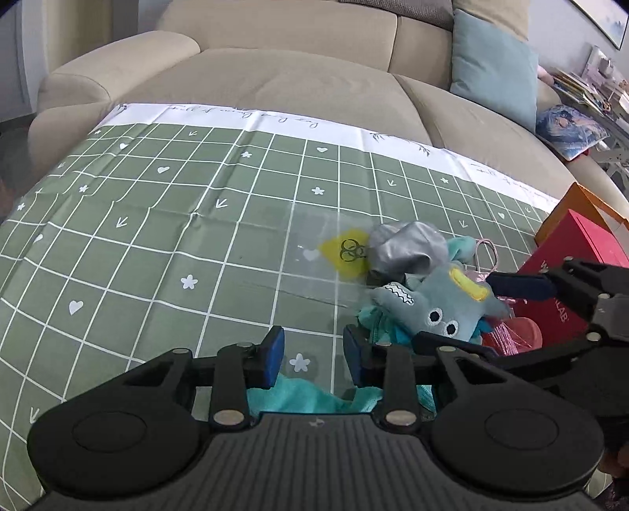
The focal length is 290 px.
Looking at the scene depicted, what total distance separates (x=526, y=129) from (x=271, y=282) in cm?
118.8

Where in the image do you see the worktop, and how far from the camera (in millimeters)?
[157, 244], 231 millimeters

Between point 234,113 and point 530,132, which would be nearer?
point 234,113

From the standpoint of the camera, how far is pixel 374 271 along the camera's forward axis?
0.738 feet

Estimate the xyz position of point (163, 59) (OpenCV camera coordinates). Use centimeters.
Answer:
(-46.1, -61.2, 64.0)

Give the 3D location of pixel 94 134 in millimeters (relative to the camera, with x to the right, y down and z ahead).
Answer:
(-358, -207, 339)

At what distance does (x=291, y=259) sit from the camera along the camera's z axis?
0.247m

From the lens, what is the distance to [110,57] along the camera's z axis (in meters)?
0.496

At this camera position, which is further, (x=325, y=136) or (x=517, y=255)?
(x=325, y=136)

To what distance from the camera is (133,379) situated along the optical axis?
0.224ft

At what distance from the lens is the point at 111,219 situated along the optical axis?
0.774 feet

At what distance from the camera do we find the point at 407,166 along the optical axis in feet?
1.304

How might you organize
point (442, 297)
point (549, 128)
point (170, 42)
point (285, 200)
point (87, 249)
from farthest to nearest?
point (549, 128) → point (170, 42) → point (285, 200) → point (87, 249) → point (442, 297)

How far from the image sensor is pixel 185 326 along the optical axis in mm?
190

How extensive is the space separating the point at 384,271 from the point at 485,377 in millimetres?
149

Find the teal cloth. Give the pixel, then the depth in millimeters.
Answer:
(299, 397), 160 millimeters

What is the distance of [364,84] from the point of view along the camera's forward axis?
0.637 m

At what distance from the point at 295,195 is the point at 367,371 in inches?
9.35

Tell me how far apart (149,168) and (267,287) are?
0.719ft
